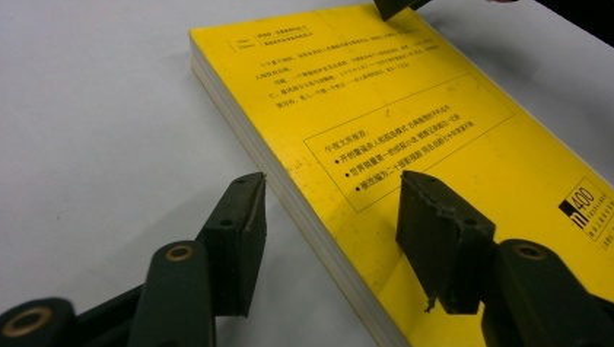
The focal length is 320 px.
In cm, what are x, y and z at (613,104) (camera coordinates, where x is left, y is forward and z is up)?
(-23.1, 23.7, 5.2)

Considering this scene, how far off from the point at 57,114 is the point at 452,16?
0.265 m

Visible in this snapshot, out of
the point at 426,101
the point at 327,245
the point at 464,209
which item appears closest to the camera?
the point at 464,209

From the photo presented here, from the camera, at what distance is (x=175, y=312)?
0.153ft

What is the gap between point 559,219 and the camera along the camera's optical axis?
125 mm

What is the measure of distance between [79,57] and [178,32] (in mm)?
46

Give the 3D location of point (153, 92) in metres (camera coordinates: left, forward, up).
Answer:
(0.067, 0.137, 0.035)

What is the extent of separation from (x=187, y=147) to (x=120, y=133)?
2.6 centimetres

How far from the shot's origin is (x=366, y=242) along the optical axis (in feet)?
0.306

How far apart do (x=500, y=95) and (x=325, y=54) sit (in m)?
0.101

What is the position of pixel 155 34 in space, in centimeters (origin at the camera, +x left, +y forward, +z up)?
(7.5, 15.6, 6.9)

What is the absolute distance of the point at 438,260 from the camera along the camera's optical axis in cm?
7.4

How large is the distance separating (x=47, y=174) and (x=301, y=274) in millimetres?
94

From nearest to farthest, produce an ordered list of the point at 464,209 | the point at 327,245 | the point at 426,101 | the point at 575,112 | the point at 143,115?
the point at 464,209
the point at 327,245
the point at 143,115
the point at 426,101
the point at 575,112

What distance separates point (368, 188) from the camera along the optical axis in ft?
0.339

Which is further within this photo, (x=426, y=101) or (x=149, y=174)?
(x=426, y=101)

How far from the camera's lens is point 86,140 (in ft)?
0.387

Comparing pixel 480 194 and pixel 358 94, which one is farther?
pixel 358 94

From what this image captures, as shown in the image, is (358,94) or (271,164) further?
(358,94)

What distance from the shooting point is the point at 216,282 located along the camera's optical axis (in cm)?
6.6

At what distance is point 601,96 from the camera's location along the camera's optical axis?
0.239m

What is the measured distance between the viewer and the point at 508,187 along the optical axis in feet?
0.420

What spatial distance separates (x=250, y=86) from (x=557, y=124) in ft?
0.657
